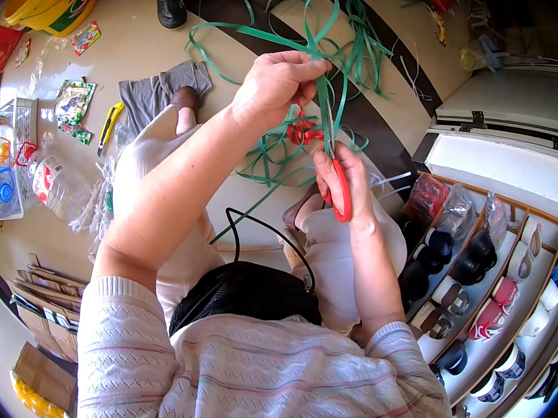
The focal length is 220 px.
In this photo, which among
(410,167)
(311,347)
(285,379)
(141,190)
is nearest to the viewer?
(285,379)

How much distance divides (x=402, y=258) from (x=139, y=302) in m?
0.41

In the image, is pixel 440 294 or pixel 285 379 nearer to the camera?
pixel 285 379

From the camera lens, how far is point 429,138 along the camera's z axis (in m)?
0.79

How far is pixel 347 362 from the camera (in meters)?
0.20

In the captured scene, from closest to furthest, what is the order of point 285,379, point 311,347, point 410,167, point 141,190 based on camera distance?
1. point 285,379
2. point 141,190
3. point 311,347
4. point 410,167

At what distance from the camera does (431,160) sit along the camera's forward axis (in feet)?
2.43

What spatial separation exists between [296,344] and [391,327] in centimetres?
15.6

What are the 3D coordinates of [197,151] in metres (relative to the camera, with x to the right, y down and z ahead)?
(-0.074, -0.053, 0.190)

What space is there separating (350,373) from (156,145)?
356mm

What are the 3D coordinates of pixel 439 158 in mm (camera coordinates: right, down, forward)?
(653, -200, 713)

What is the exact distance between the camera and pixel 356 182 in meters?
0.27

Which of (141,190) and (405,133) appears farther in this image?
(405,133)

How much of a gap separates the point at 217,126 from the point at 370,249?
0.827ft

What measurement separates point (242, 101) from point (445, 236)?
2.706 feet

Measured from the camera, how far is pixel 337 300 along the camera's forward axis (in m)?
0.38

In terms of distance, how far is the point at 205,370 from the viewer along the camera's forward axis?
139mm

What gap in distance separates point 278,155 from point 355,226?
0.44 metres

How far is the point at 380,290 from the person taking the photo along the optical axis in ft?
0.99

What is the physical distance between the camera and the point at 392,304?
30.0 cm

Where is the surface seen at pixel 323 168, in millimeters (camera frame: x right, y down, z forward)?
(54, -49, 262)

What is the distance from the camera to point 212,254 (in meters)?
0.38

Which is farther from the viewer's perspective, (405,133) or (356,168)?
(405,133)
